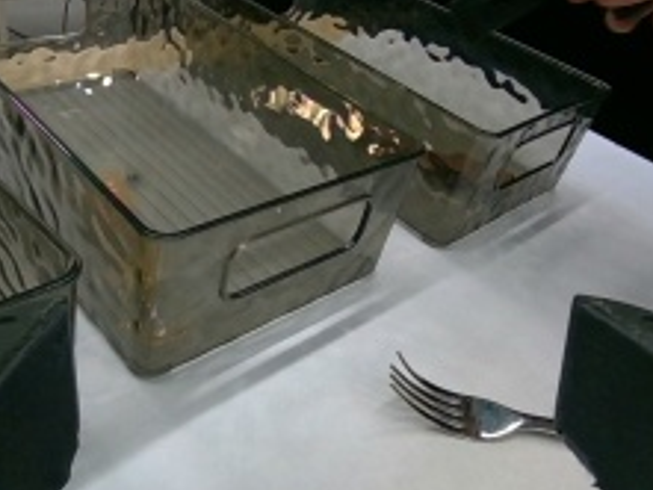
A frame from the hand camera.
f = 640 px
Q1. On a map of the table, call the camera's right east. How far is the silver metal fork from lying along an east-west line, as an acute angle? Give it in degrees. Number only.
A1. 18

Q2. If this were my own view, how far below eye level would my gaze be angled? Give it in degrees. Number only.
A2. 36

